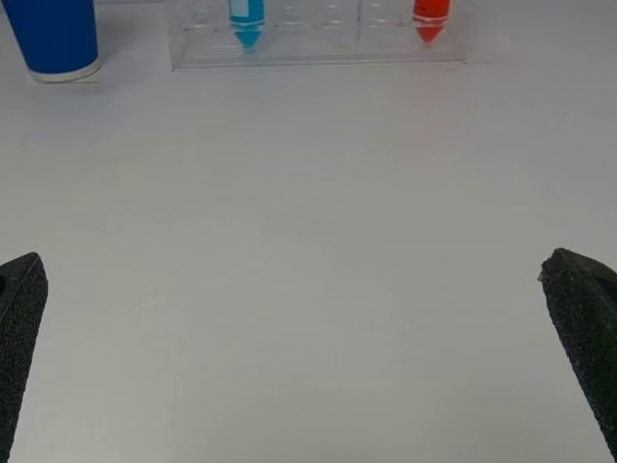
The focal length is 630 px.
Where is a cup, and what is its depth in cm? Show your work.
Position in the image: (47, 6)
Edge pixels: (5, 13), (94, 7)
Size in pixels = sqrt((94 - 5)**2 + (13 - 7)**2) = 89 px
Physical size ~ 6.7 cm
Distance from the camera = focal length * physical size / size in pixels = 630 * 6.7 / 89 = 47.4 cm
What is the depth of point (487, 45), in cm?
53.3
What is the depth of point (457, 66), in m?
0.505
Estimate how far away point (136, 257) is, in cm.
34.2
